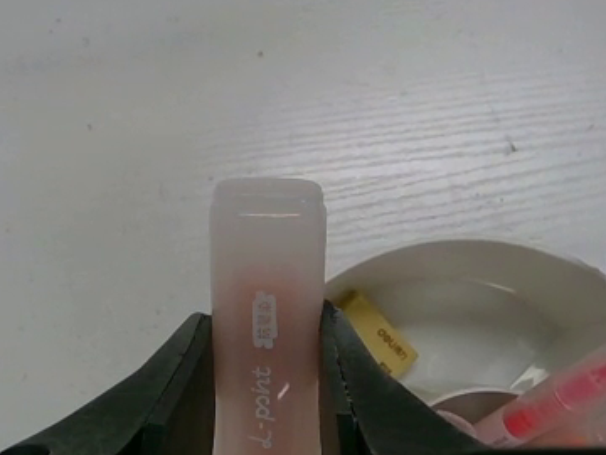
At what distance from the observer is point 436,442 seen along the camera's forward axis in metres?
0.077

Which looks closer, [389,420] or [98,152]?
[389,420]

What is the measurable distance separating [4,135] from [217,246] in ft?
0.739

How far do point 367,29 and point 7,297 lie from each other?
0.207 meters

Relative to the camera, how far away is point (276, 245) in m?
0.133

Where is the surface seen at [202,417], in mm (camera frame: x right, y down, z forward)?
(-17, 32, 111)

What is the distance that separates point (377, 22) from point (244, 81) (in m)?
0.069

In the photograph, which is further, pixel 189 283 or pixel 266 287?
pixel 189 283

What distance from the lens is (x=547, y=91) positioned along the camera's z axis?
0.305 metres

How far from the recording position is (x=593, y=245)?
288mm

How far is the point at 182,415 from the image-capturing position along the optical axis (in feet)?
0.307

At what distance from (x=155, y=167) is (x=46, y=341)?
9.2 centimetres

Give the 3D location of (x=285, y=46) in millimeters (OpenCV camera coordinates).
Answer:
(-9, -86, 317)

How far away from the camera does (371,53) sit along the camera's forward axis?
314 millimetres

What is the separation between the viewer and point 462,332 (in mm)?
272

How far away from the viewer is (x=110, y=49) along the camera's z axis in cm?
32.1

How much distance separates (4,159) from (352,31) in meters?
0.175

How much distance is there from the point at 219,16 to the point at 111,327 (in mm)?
156

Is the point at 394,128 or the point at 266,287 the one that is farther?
the point at 394,128

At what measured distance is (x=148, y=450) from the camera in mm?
76

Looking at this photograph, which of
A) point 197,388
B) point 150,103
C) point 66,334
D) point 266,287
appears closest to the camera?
point 197,388

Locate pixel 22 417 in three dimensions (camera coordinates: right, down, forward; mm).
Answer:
(-122, 82, 284)

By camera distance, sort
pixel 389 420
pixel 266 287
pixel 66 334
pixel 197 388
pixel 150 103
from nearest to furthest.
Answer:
pixel 389 420
pixel 197 388
pixel 266 287
pixel 66 334
pixel 150 103
